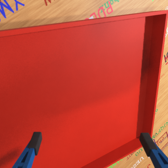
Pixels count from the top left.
[INFO] the tray at [62, 90] depth estimate: 18.2 cm.
[INFO] farther of the point at [141, 147] and the point at [130, 122]: The point at [141, 147].
[INFO] the point at [113, 81] ↔ the tray at [62, 90] distance: 7.5 cm.
[INFO] shallower of the point at [64, 3] and the point at [145, 48]: The point at [64, 3].
[INFO] viewer distance to the point at [158, 64]: 22.8 cm.
